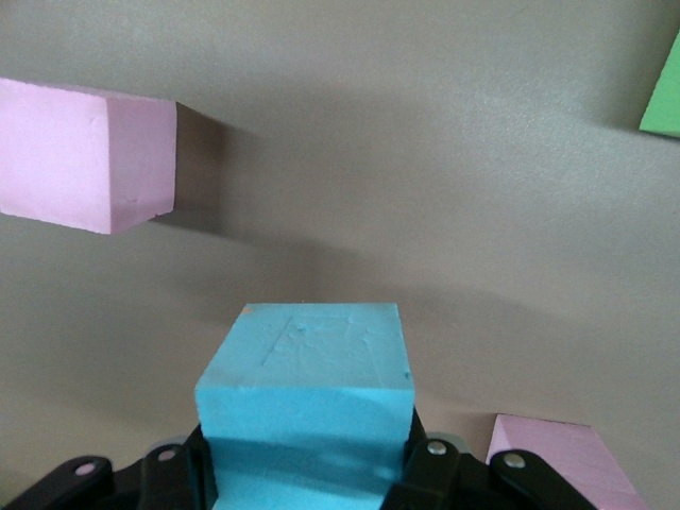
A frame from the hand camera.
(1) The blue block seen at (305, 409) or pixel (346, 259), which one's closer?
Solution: The blue block seen at (305, 409) is nearer.
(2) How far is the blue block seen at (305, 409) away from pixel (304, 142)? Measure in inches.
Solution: Just about 6.1 in.
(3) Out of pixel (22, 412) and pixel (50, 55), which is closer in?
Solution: Looks like pixel (50, 55).
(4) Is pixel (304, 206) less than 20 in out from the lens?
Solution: yes
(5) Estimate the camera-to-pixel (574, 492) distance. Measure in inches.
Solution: Looks like 3.7 in.
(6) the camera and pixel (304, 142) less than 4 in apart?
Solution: no
